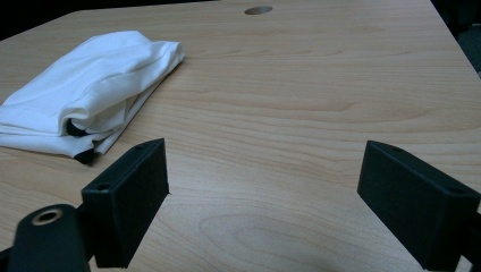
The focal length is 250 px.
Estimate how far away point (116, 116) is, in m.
0.203
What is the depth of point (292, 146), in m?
0.172
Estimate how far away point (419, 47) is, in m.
0.248
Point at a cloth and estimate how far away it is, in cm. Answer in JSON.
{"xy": [69, 112], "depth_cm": 17.2}
